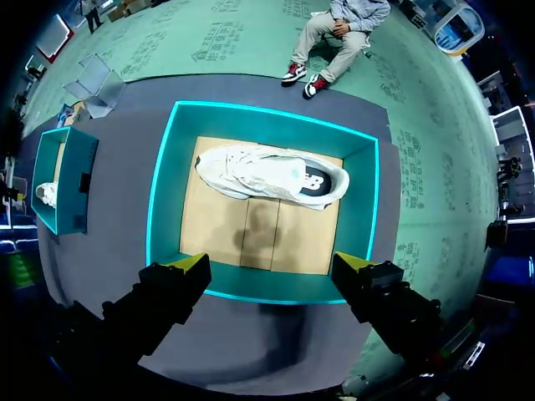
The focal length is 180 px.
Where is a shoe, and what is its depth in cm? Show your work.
Location: (272, 175)
Edges: (269, 197), (276, 147)
Size in the image = √((276 - 269)² + (197 - 147)²) = 50 px
True size ≈ 8.9 cm
Distance from the camera = focal length · true size / size in the image = 180 · 8.9 / 50 = 32.0 cm
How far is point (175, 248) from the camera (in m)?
0.332
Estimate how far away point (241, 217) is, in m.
0.373
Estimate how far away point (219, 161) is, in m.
0.305
